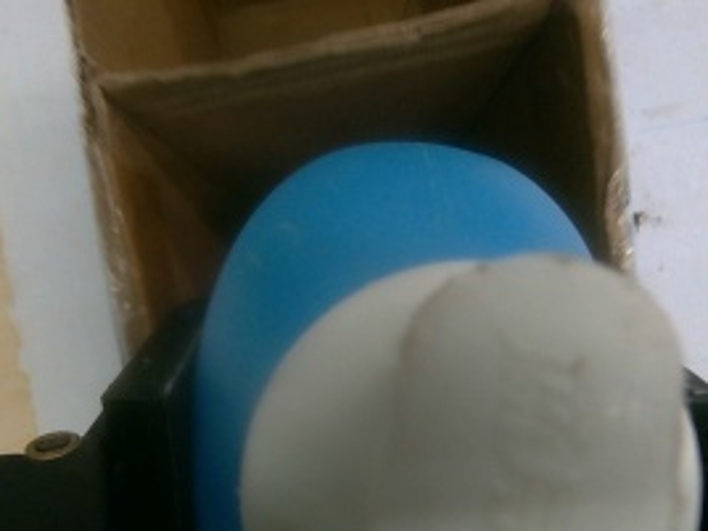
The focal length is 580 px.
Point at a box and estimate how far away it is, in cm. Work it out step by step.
Pixel: (236, 85)
Edges: (96, 174), (615, 104)
Span in the image = √((615 − 96)² + (174 − 104)²) = 524 px
Physical span ≈ 10.1 cm
Depth = focal length × physical span ÷ span in the image = 580 × 10.1 ÷ 524 = 11.2 cm
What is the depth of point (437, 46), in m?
0.117
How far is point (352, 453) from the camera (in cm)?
6.1
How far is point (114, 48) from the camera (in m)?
0.127
